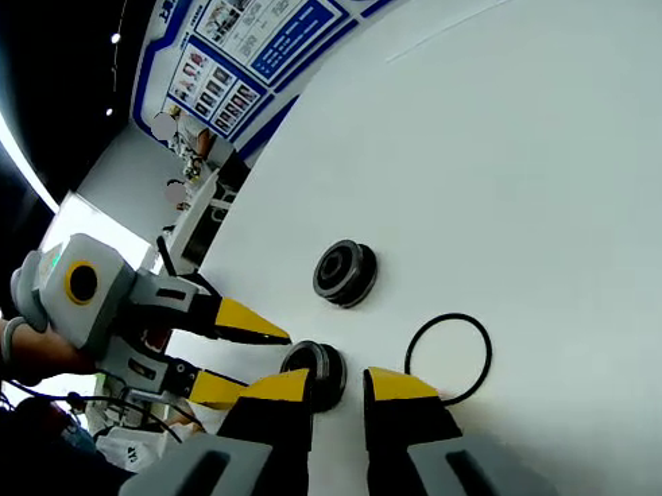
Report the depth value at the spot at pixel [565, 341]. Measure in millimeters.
77mm.
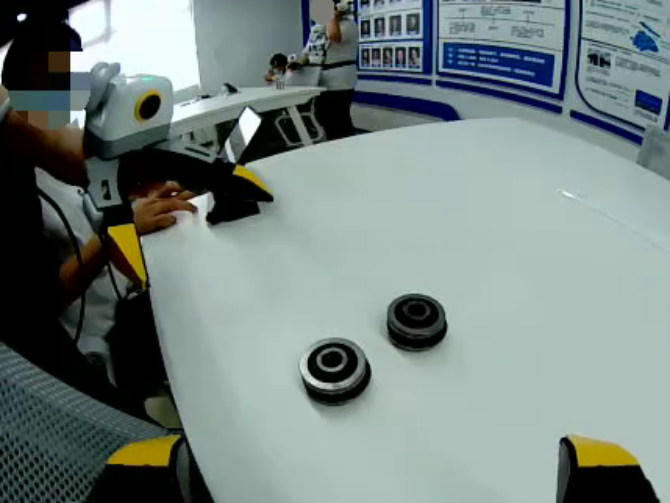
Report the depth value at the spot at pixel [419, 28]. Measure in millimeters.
2340mm.
